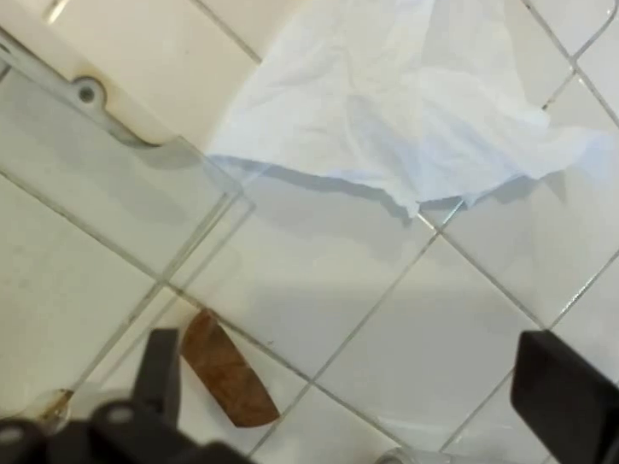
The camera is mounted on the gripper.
Is the brown notched block at pixel [213, 357]'s width bigger than 5 cm?
[A] No
[B] Yes
[A] No
Depth of the brown notched block at pixel [213, 357] from the viewer?
[A] 32 cm
[B] 15 cm
[A] 32 cm
What's the real length of the brown notched block at pixel [213, 357], longest dimension?
[A] 1 cm
[B] 7 cm
[C] 2 cm
[D] 3 cm
[B] 7 cm
